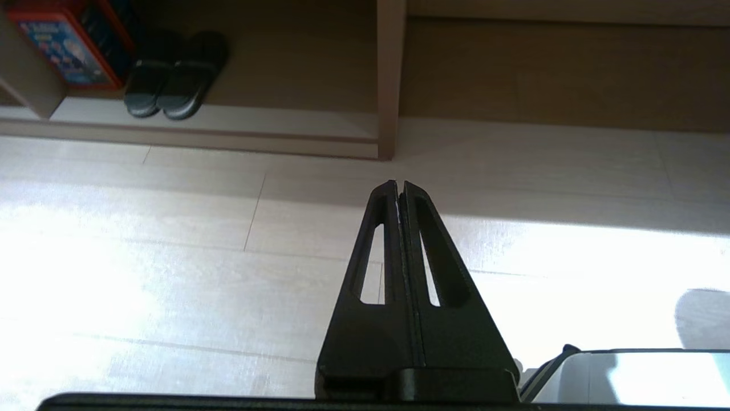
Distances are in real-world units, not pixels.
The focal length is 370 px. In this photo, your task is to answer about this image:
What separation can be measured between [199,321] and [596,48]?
1.18m

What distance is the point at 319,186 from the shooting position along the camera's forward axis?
0.83 meters

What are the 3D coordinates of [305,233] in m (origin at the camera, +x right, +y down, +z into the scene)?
(-0.129, 0.052, 0.781)

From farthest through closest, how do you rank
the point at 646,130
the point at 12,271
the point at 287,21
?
the point at 287,21
the point at 646,130
the point at 12,271

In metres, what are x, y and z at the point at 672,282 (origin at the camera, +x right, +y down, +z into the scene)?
(0.584, 0.143, 0.699)

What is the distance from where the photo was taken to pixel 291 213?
2.640 feet

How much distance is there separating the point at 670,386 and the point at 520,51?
873 millimetres

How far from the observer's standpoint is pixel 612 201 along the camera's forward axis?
78.5cm

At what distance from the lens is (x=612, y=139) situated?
33.81 inches

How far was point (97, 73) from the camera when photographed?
852 mm

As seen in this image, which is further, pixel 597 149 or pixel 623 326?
pixel 597 149

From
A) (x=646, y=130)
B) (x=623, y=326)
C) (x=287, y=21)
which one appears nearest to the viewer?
(x=623, y=326)

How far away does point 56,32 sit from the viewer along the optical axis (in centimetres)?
77.0

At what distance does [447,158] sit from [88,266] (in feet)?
2.65

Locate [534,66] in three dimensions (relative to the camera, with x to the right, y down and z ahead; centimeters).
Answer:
(44.5, -37.6, 97.6)

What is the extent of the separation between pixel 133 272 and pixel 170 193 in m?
0.19

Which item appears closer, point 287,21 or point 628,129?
point 628,129

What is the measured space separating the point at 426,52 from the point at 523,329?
2.454 feet

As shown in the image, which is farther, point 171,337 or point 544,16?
point 544,16

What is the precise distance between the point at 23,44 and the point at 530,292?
1.17m

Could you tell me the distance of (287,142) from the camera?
0.84 m

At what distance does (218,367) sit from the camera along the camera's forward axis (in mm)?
660

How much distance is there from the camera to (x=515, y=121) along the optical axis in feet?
2.93
